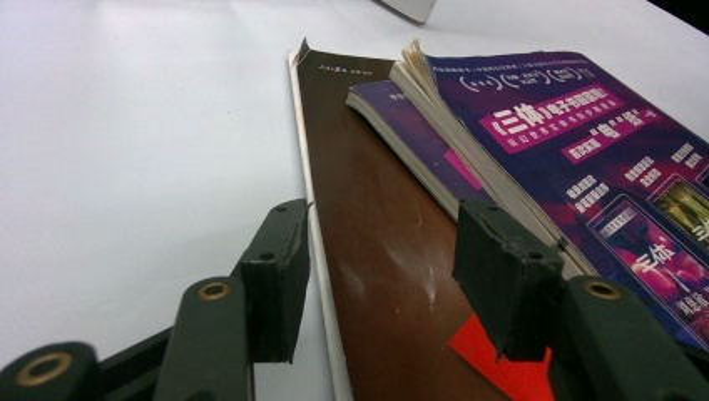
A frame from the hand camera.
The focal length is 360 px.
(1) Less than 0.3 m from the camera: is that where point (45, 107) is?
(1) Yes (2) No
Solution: 1
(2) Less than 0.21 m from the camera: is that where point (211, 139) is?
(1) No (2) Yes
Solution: 2
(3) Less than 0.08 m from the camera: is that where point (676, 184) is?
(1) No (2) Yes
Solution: 1
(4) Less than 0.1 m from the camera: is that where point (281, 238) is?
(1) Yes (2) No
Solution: 1
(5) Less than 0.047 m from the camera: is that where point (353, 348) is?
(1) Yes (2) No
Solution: 2
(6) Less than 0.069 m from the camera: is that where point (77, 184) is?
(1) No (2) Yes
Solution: 1
